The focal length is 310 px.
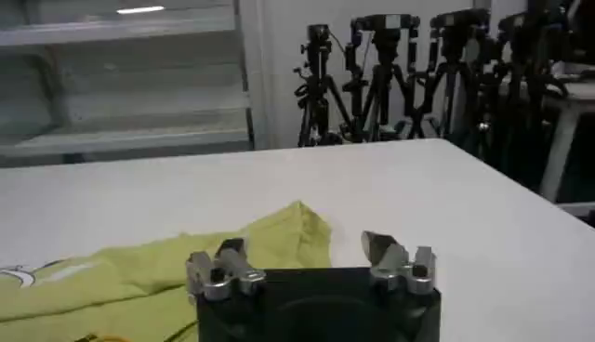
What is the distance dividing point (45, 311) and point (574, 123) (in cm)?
153.1

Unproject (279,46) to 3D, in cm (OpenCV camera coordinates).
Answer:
(-10.8, -63.6, 150.5)

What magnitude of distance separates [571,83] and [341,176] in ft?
4.537

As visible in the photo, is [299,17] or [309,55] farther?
[299,17]

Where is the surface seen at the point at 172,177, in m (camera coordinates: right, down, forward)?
(-0.237, 0.002, 0.564)

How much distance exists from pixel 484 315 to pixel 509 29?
53.64 inches

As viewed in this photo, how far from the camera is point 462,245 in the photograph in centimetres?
33.2

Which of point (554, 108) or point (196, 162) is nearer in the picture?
point (196, 162)

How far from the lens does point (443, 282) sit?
0.283 m

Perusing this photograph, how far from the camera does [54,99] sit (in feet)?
4.480

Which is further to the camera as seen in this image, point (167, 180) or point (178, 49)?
point (178, 49)

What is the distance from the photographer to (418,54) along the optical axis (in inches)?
59.19

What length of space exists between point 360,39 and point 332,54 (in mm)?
424

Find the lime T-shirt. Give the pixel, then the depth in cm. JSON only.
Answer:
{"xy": [139, 279], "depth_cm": 30.9}

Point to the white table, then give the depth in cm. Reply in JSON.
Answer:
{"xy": [446, 195], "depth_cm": 43.7}

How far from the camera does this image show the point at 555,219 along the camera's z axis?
1.201 ft

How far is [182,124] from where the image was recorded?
4.099 ft

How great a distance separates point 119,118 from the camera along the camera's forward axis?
1398 millimetres

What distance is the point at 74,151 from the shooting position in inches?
42.96
